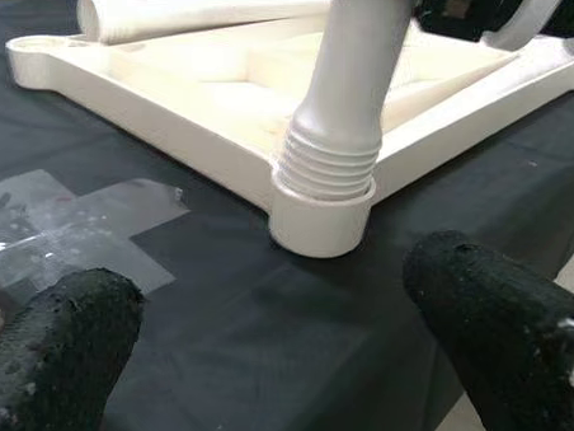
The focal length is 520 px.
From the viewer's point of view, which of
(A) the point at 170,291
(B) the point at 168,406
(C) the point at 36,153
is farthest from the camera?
(C) the point at 36,153

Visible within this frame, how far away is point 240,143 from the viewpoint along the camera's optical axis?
297 millimetres

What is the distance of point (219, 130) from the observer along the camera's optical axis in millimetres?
313

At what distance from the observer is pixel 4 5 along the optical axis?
26.89 inches

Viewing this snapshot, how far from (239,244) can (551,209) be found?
21.0 cm

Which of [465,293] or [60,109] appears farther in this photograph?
[60,109]

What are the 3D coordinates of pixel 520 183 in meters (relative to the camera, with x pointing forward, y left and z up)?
(0.334, -0.146, 0.020)

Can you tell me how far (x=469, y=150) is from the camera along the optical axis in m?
0.37

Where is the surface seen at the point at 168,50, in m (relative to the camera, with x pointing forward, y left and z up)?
(0.457, 0.106, 0.147)

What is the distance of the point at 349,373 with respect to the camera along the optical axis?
200 mm

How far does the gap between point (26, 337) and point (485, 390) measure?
67mm

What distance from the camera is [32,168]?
31.4 cm

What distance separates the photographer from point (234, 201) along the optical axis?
0.30m

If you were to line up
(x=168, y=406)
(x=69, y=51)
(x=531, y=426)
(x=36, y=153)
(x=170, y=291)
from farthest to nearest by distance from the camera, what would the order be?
(x=69, y=51), (x=36, y=153), (x=170, y=291), (x=168, y=406), (x=531, y=426)

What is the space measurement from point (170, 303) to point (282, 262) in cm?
5.9

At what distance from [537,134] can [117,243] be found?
1.056 feet

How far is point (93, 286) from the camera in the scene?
3.41 inches

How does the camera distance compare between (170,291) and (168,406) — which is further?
(170,291)

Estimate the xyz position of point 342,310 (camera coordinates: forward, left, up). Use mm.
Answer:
(227, -24, -42)

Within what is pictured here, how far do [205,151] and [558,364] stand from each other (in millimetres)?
270

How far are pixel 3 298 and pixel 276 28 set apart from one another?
16.92 inches

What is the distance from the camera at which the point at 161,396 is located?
0.18 m

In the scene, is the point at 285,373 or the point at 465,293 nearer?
the point at 465,293
